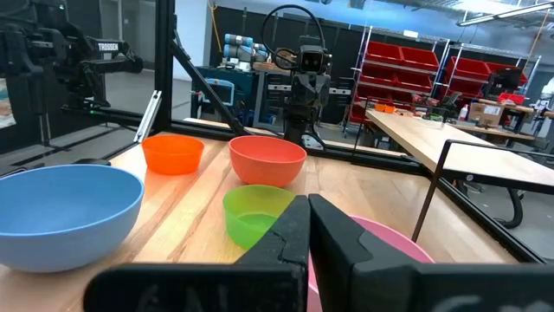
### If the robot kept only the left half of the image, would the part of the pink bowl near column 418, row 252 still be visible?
no

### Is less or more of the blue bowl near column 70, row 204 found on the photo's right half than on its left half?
less

